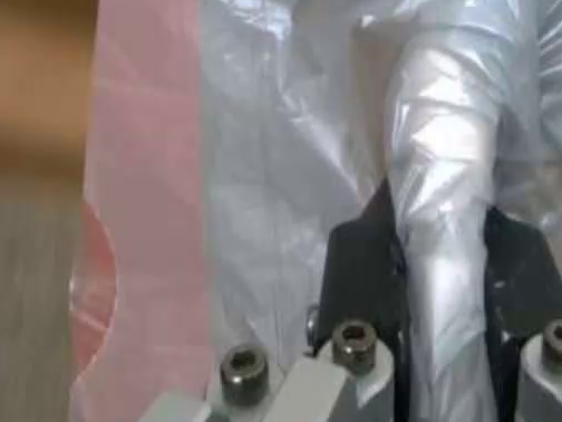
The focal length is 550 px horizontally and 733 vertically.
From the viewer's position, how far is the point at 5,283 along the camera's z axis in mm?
426

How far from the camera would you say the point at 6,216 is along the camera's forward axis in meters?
0.446

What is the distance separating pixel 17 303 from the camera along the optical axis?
422 mm

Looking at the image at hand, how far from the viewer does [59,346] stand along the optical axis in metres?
0.414

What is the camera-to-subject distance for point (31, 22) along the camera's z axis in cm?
46.2
